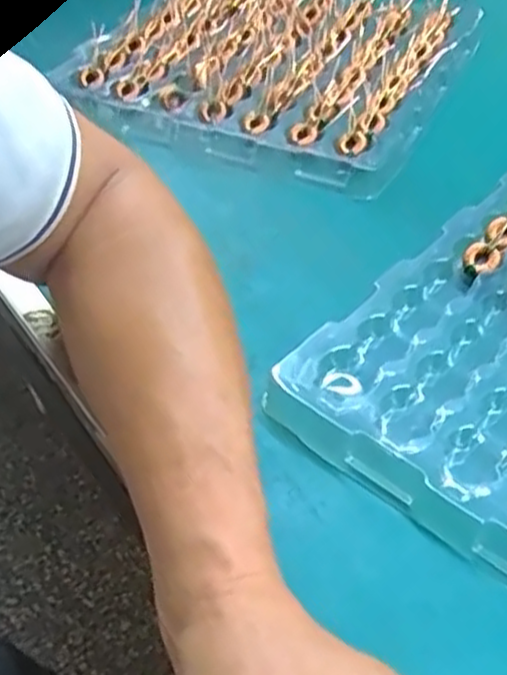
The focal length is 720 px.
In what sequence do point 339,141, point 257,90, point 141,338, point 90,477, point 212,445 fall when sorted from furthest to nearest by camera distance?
point 90,477, point 257,90, point 339,141, point 141,338, point 212,445

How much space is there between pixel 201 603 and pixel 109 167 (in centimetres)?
21.9

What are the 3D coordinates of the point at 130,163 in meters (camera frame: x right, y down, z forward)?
(-0.061, -0.086, 0.366)

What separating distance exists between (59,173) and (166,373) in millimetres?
106

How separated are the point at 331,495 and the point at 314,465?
18 mm

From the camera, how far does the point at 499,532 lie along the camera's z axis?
0.307 meters

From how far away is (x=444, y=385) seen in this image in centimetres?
38.2

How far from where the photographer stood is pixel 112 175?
14.14 inches

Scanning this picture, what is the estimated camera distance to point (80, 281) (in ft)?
1.098

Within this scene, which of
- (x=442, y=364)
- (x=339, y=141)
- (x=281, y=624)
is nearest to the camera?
(x=281, y=624)

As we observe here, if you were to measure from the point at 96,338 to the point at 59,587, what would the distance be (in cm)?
83.6

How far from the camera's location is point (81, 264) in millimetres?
337

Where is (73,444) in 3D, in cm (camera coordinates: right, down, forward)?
(-30.4, 18.2, 121.9)

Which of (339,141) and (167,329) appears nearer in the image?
(167,329)

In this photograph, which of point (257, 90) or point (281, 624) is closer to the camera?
point (281, 624)

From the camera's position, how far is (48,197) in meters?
0.331

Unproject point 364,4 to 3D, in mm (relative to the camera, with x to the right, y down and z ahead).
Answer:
(100, -298, 668)

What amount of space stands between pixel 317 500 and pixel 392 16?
1.588 feet

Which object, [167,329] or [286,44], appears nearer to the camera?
[167,329]

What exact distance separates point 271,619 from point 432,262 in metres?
0.253

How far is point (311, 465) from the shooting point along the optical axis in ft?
1.129

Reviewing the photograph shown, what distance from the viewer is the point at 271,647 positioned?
0.220 m

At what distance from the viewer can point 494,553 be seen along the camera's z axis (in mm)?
303
